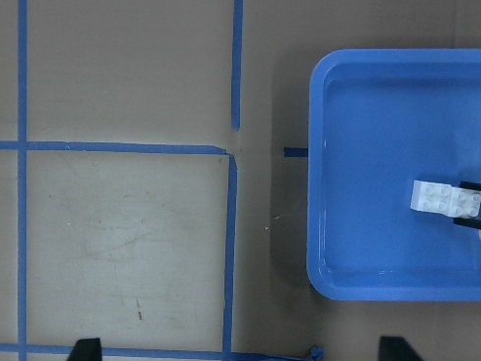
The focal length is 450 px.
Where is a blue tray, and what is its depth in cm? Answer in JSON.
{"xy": [398, 117], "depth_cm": 49.7}
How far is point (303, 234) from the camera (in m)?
0.513
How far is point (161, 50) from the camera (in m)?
0.503
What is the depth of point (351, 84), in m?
0.496
